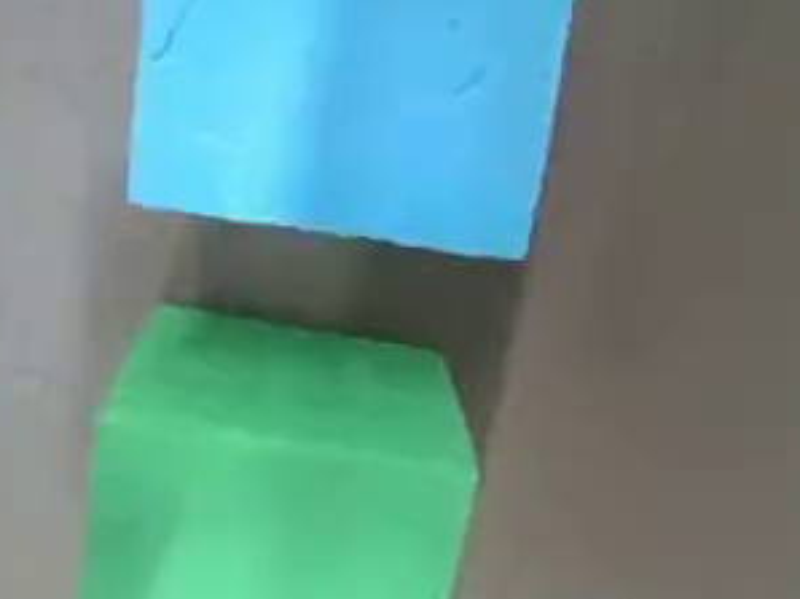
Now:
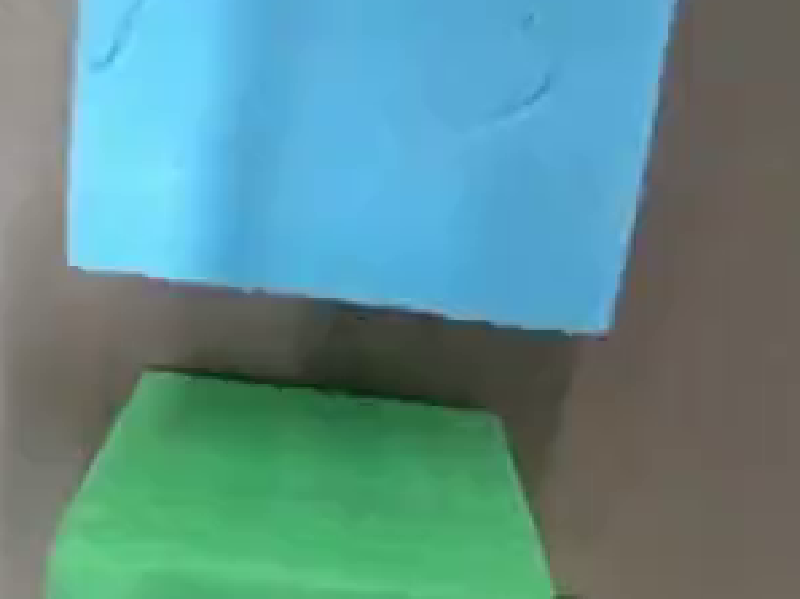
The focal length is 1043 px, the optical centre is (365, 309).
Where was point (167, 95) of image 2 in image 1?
[206, 77]
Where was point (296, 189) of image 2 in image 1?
[299, 146]
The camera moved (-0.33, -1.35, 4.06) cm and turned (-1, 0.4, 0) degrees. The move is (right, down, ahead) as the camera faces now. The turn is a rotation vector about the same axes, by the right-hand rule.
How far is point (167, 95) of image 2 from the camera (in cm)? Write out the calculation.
Same point in image 1: (206, 77)
Lens distortion: small
Corrected for the turn = (206, 77) rotated by (1, -0.4, 0) degrees = (198, 58)
Parallax in y = 58 - 95 = -37 px
Pixels from centre = 58 - 309 = -251 px
Depth = (focal length × move down - pixels from centre × move ahead) / parallax = (1043 × (-1.35) - (-251) × 4.06) / (-37) = (-1408.05 - (-1019.06)) / (-37) = -388.99 / (-37) = 10.5 cm
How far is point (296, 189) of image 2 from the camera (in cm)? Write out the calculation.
Same point in image 1: (299, 146)
Lens distortion: small
Corrected for the turn = (299, 146) rotated by (1, -0.4, 0) degrees = (291, 127)
Parallax in y = 127 - 189 = -62 px
Pixels from centre = 127 - 309 = -182 px
Depth = (focal length × move down - pixels from centre × move ahead) / parallax = (1043 × (-1.35) - (-182) × 4.06) / (-62) = (-1408.05 - (-738.92)) / (-62) = -669.13 / (-62) = 10.8 cm
